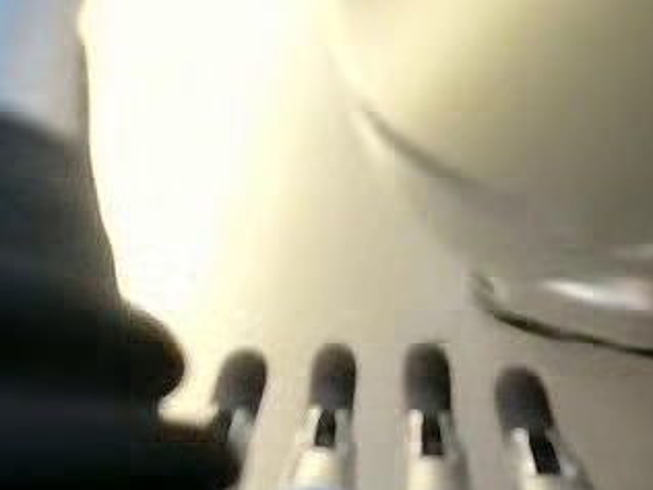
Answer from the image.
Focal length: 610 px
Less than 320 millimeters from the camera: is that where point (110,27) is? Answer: No
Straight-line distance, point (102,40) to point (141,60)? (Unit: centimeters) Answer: About 4.4 centimeters
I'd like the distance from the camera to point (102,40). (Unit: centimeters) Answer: About 66.4 centimeters
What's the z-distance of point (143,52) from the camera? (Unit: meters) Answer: About 0.668 meters
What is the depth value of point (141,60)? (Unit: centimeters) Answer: About 67.0 centimeters
